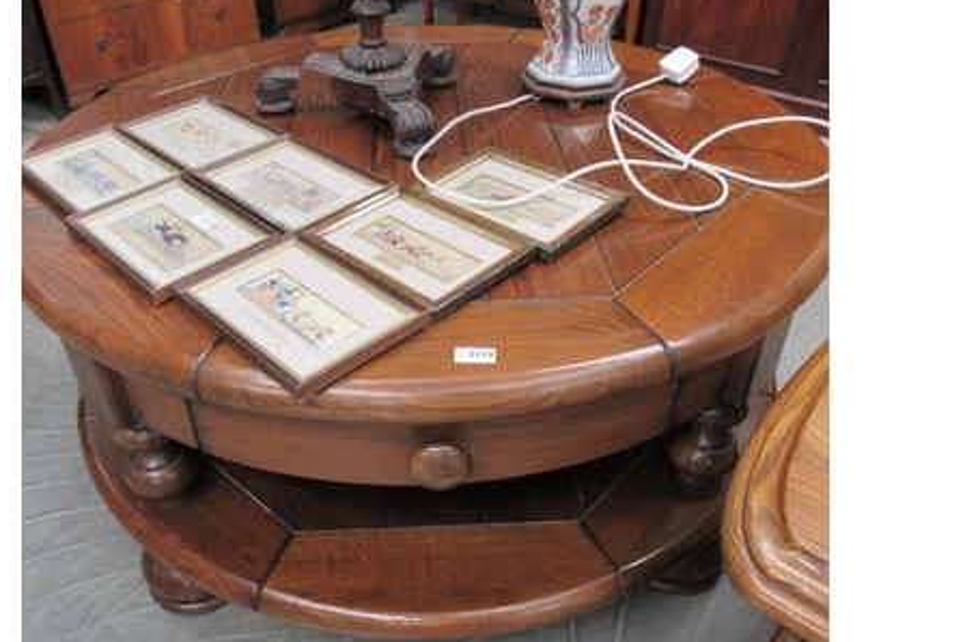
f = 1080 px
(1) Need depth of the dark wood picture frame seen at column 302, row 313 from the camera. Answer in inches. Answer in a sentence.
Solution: Looking through the camera, the dark wood picture frame seen at column 302, row 313 is about 47.0 in away.
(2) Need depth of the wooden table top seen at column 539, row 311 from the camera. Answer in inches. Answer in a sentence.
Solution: Looking through the camera, the wooden table top seen at column 539, row 311 is about 48.2 in away.
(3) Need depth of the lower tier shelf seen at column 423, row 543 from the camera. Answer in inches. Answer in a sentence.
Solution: Looking through the camera, the lower tier shelf seen at column 423, row 543 is about 58.3 in away.
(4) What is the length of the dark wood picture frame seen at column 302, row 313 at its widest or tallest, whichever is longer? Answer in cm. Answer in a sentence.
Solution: End to end, the dark wood picture frame seen at column 302, row 313 spans about 28.1 cm.
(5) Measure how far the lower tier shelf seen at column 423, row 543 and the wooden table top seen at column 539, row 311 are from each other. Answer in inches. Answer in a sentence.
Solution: In the real scene, the lower tier shelf seen at column 423, row 543 and the wooden table top seen at column 539, row 311 are separated by 16.6 in, point to point.
